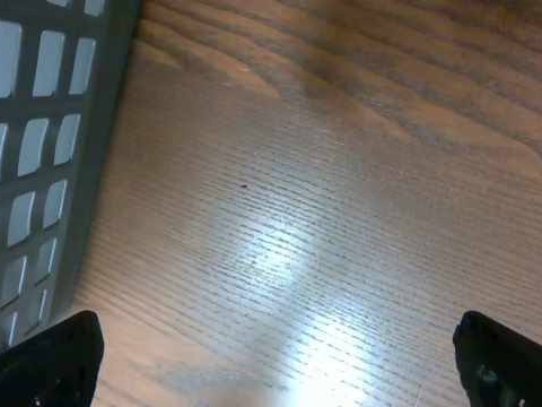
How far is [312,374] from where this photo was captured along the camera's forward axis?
24.5 cm

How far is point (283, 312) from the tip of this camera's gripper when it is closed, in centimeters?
14.7

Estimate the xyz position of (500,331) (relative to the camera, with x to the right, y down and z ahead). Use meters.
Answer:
(0.050, 0.028, 0.079)

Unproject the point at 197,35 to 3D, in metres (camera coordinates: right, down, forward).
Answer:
(-0.041, -0.094, 0.205)

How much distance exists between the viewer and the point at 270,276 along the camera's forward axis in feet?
0.765

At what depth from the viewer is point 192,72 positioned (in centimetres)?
21.1

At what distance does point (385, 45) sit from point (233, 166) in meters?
0.105

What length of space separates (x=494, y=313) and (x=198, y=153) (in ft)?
0.641

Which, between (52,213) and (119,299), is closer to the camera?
(52,213)

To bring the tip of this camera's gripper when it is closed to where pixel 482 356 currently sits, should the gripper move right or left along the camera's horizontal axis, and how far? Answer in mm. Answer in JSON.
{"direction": "right", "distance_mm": 47}

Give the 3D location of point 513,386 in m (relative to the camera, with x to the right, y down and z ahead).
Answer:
(0.047, 0.036, 0.070)

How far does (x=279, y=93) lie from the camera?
0.202 metres

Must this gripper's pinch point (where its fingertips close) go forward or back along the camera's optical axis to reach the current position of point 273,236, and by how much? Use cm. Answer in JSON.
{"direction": "forward", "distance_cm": 13.0}

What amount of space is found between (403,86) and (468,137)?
4.2 cm

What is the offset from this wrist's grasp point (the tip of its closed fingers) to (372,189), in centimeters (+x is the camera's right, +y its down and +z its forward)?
(5.6, -4.2, 10.9)

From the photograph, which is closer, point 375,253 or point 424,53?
point 424,53

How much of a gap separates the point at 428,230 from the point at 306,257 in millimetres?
72

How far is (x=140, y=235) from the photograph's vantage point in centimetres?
24.9

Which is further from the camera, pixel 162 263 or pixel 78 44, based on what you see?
pixel 162 263

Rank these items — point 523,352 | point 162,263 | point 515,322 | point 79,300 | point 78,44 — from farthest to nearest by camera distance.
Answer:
point 79,300 > point 162,263 > point 515,322 > point 78,44 > point 523,352

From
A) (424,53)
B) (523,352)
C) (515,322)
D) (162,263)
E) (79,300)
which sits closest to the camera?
(523,352)

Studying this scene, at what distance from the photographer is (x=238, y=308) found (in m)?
0.245

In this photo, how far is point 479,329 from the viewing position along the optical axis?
84 millimetres

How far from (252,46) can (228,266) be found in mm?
133

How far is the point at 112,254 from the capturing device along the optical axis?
0.848ft

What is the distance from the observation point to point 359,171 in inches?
7.99
